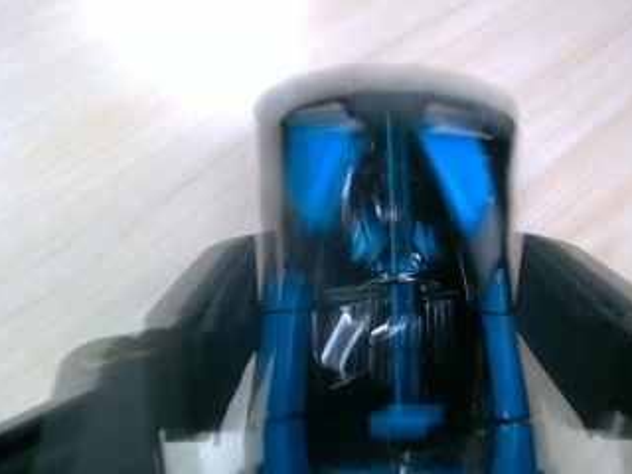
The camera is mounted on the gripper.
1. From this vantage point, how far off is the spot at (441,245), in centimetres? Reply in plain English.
Roughly 8.1 cm from the viewpoint.
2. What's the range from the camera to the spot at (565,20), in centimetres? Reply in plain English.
19.1 cm or so.
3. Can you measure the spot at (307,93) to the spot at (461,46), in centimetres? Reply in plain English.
7.4 cm
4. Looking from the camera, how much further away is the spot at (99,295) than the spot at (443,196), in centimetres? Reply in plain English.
Depth difference is 6.0 cm.
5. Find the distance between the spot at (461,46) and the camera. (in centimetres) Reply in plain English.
The camera is 18.6 cm from the spot at (461,46).
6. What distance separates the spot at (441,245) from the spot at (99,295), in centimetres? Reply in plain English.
They're about 11.4 cm apart.
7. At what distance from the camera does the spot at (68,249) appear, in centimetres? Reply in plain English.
I'd say 15.1 cm.
